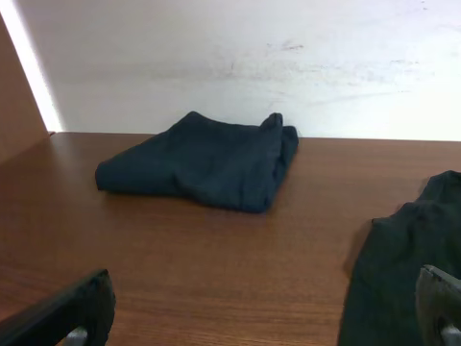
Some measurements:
How much further along its pointing direction must the tool tip go to reach the level of the black fabric at pixel [215, 162]? Roughly is fine.
Answer: Approximately 36 cm.
Estimate how far the black fabric at pixel [215, 162] sits to the left or right of the gripper tips. Roughly is fine.
Answer: 8 cm left.
